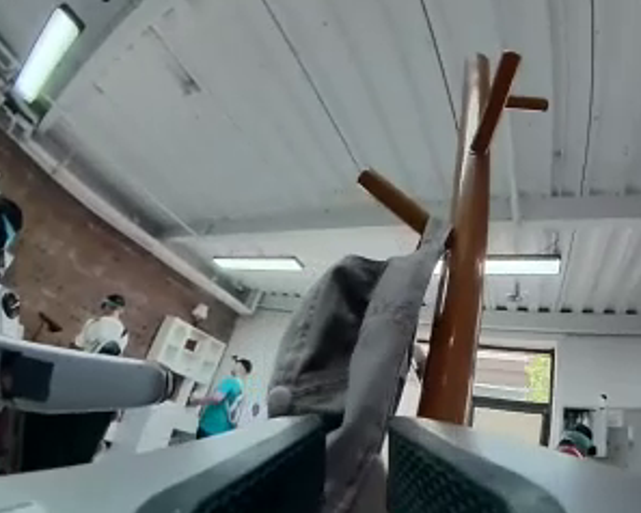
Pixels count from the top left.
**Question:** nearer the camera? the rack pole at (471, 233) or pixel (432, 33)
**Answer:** Going with the rack pole at (471, 233).

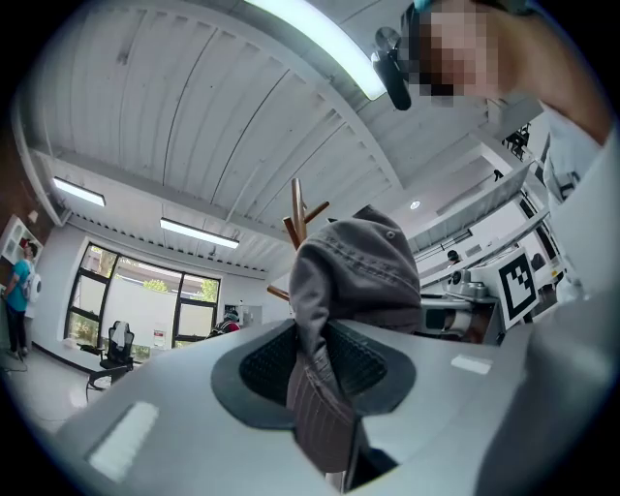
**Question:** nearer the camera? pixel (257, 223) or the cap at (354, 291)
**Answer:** Going with the cap at (354, 291).

